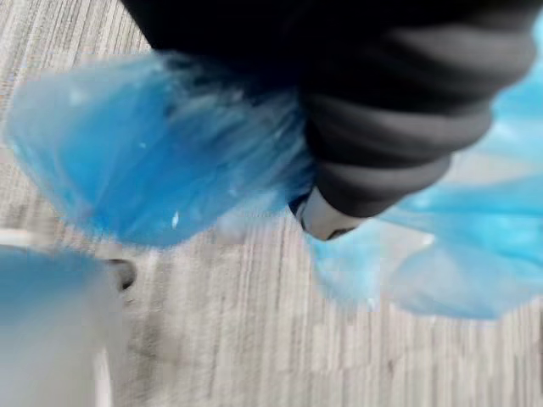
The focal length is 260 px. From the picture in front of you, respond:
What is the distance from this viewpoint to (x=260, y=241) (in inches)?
24.04

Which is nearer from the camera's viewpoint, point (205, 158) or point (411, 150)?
point (411, 150)

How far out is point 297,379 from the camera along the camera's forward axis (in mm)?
608

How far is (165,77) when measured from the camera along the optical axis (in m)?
0.074

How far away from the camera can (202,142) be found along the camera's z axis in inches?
3.38

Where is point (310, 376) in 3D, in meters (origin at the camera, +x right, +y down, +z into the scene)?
(0.079, 0.408, 0.625)

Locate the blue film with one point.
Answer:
(153,162)

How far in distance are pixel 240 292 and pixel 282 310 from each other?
11.7 centimetres

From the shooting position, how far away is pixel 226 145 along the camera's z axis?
8.6 cm

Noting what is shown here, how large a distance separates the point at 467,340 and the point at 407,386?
1.168 ft

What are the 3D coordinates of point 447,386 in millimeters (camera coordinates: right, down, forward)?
(569, 593, 854)

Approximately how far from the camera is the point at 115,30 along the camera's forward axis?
527 mm

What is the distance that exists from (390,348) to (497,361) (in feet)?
2.095

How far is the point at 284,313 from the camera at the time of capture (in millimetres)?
614

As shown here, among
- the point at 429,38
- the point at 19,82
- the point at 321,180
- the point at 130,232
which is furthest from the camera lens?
the point at 19,82

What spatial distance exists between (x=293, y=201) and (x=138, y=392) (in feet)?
1.846

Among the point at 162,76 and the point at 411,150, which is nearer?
the point at 411,150

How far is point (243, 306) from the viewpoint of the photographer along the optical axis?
1.882 ft
